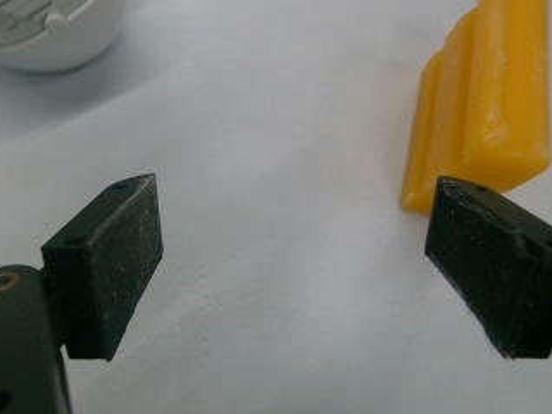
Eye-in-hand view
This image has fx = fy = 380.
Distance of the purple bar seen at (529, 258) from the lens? Not in the image.
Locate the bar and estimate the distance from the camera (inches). (489, 95), 5.9 inches
